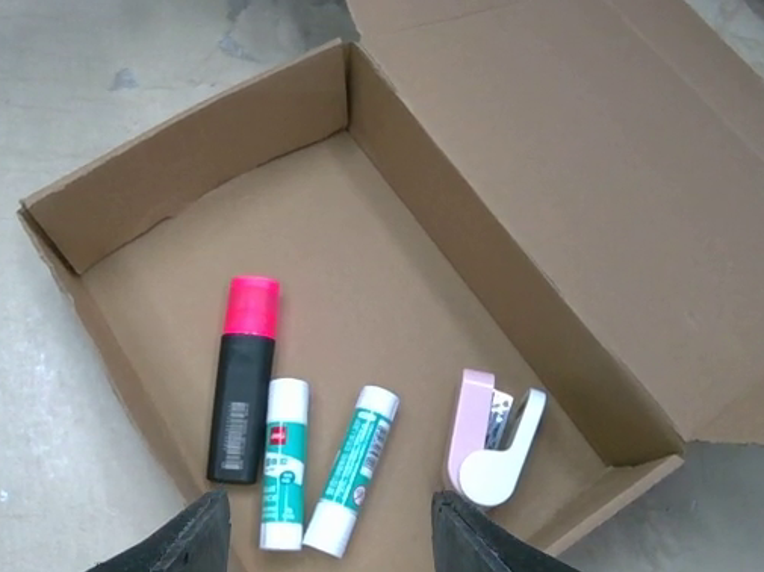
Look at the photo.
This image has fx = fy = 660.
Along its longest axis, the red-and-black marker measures 0.105 metres.
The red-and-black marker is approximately 0.025 metres in width.
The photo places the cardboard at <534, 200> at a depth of 0.317 metres.
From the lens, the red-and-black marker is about 0.325 metres away.
